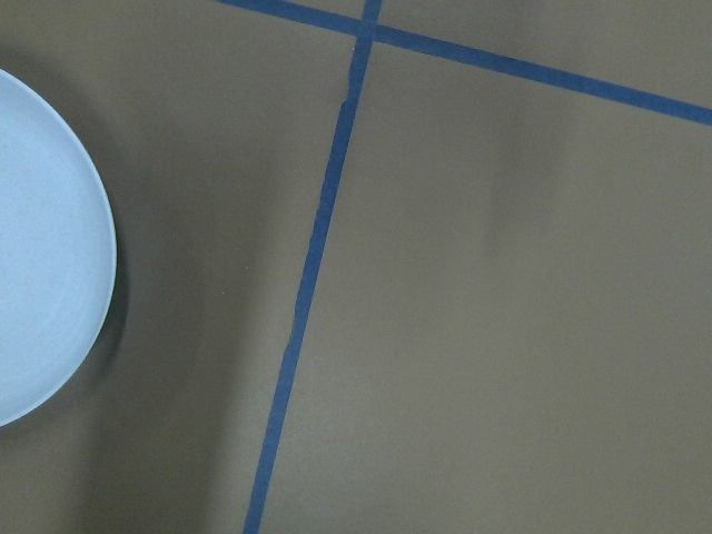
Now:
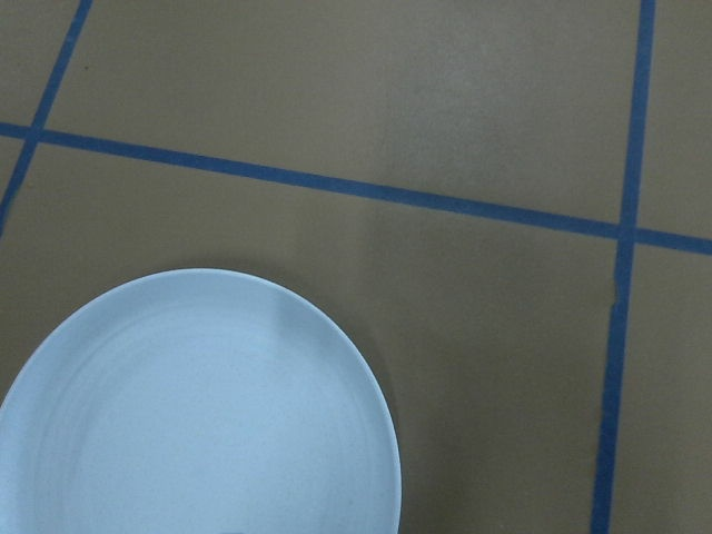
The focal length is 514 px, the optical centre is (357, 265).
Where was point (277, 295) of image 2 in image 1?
out of view
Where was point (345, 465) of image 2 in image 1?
[79, 237]
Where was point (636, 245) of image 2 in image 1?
[374, 42]
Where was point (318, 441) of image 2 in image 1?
[55, 216]
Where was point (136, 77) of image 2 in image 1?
out of view
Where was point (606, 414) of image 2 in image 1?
[322, 201]
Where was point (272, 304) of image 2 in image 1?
out of view
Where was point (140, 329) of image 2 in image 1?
out of view
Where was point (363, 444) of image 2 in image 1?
[92, 219]
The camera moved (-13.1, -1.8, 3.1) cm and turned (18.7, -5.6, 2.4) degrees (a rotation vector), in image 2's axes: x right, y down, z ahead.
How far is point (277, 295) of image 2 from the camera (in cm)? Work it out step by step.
Same point in image 1: out of view, so can't triangulate
Depth ≈ 29.4 cm
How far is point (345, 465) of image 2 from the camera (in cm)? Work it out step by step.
Same point in image 1: (79, 237)
Lens distortion: small
With the camera's turn undone = (79, 237) rotated by (-18.7, 5.6, -2.4) degrees = (134, 417)
Disparity in x = 134 − 345 = -211 px
Pixels from centre = 134 − 357 = -223 px
Depth = (focal length × move right − pixels from centre × move ahead) / disparity = (514 × (-13.1) − (-223) × 3.1) / (-211) = (-6733.4 − (-691.3)) / (-211) = -6042.1 / (-211) = 28.6 cm
